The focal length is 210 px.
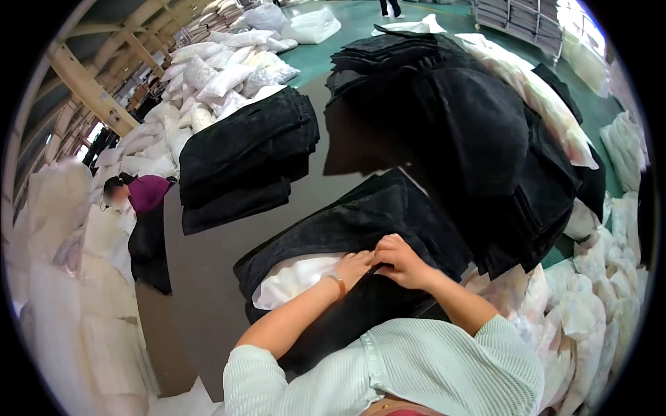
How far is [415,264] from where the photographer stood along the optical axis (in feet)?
1.141

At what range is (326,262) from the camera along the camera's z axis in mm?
458

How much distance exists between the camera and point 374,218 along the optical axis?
473 mm

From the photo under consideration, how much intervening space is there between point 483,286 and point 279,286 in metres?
1.033

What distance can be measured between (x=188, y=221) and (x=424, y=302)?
3.140ft

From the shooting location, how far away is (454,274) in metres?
0.447

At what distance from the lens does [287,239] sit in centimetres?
49.7

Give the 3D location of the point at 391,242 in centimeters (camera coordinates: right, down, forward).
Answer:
(10.9, 4.5, 36.9)

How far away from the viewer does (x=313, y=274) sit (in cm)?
44.7

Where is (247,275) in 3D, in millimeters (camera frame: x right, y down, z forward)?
(-210, 149, 504)

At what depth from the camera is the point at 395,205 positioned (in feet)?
1.587

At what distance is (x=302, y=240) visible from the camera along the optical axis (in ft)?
1.553

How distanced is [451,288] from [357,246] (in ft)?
0.718

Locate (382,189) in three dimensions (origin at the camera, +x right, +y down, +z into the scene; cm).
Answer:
(13.3, -7.2, 53.3)

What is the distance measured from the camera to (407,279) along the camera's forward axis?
13.30 inches
